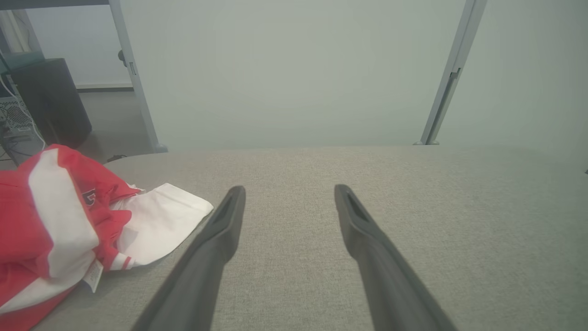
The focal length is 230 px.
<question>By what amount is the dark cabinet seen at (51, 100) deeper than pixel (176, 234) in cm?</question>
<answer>The dark cabinet seen at (51, 100) is 83.3 centimeters farther back.</answer>
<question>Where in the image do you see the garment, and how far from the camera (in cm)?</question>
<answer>(69, 225), 17.2 centimeters</answer>
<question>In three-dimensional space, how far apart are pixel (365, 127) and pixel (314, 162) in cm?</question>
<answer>Around 46.7 centimeters.</answer>
